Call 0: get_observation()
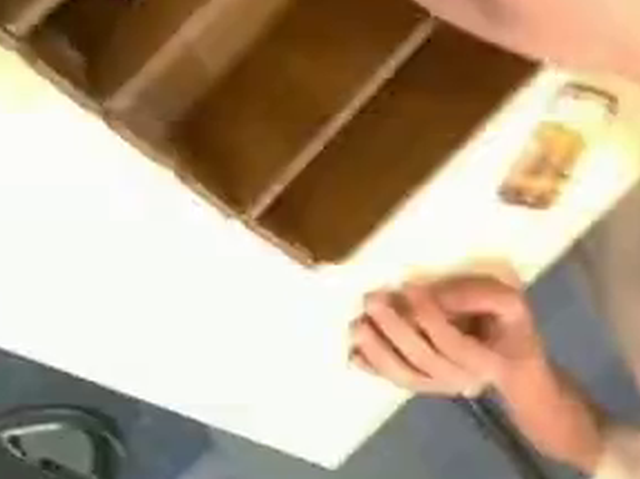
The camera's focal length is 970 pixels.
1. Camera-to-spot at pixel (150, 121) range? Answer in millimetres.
354 mm
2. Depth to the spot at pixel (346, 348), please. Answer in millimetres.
635 mm
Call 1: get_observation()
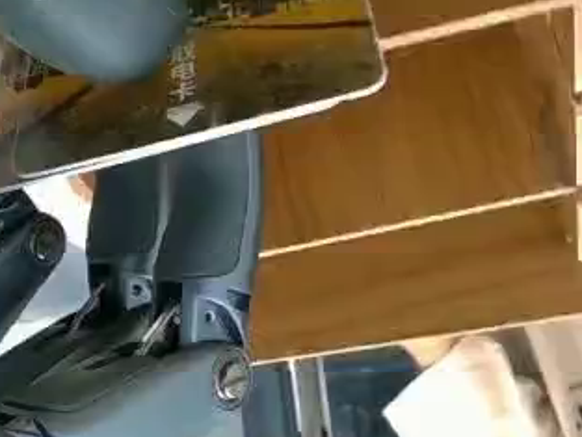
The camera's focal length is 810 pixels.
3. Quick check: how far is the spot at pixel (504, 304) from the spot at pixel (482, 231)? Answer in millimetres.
20 mm
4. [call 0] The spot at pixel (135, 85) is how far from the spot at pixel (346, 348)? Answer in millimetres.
358 mm
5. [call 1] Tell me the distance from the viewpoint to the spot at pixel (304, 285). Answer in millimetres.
235 mm
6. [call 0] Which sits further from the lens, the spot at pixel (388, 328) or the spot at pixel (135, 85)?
the spot at pixel (388, 328)
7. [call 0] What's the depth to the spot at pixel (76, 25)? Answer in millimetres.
318 mm
